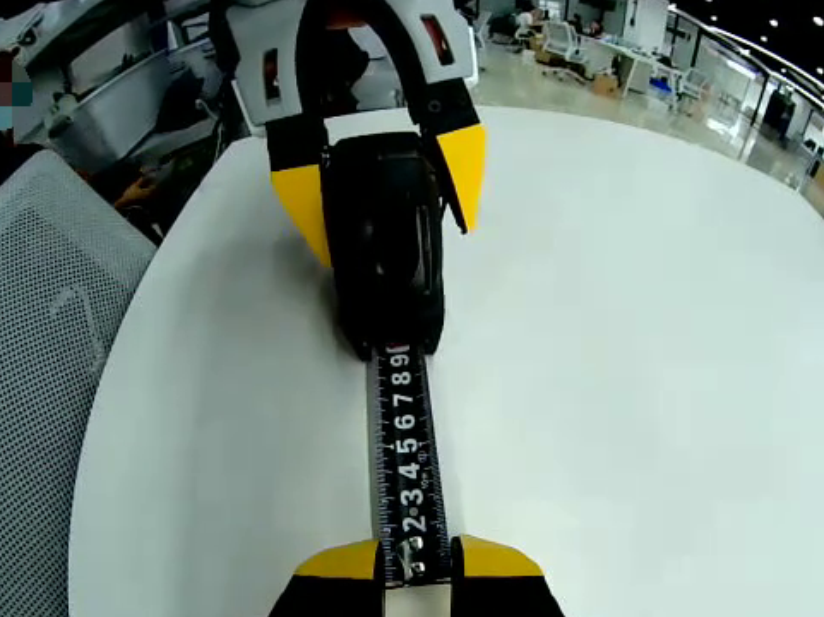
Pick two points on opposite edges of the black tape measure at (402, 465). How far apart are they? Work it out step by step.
Real size ≈ 2.2 cm
Edges: (374, 469), (437, 461)
Apparent size = sqrt((437 - 374)^2 + (469 - 461)^2) = 64 px
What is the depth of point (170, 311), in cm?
20.5
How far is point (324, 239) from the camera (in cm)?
15.3
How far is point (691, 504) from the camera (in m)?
0.127
